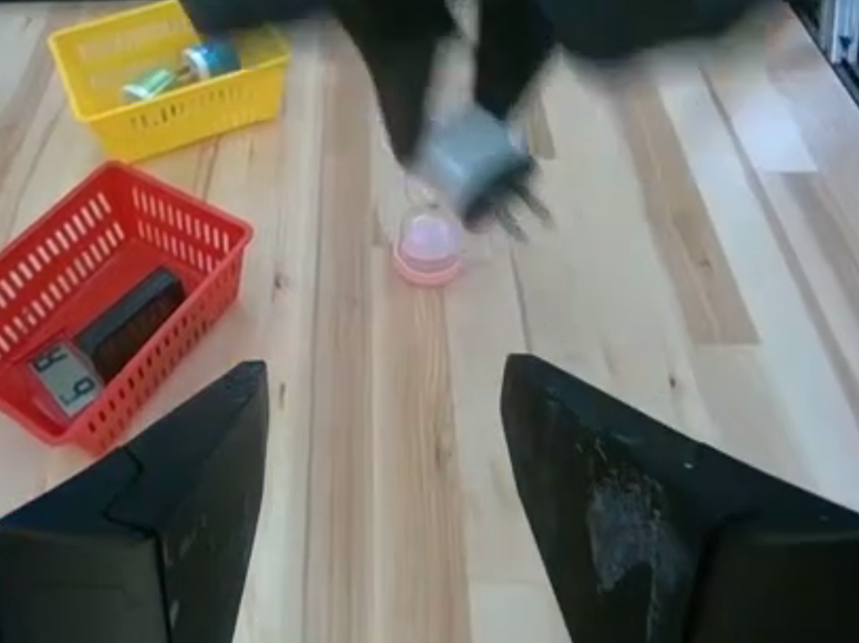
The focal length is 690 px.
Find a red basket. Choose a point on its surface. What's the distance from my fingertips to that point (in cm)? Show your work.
Where the fingertips would meet: at (393, 391), depth ≈ 11.0 cm
Red basket: at (125, 229), depth ≈ 44.0 cm
Ahead = object depth − fingertip depth = 44.0 − 11.0 = 33.0 cm
Right of the fingertips ≈ -14.1 cm
Down from the fingertips ≈ -4.6 cm
Total distance = √(ahead² + right² + down²) = √(33.0² + (-14.1)² + (-4.6)²) = 36.2 cm
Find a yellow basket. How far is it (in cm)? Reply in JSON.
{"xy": [130, 43], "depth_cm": 52.9}
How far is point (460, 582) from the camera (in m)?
0.318
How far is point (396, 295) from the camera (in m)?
0.419
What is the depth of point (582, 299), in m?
0.411
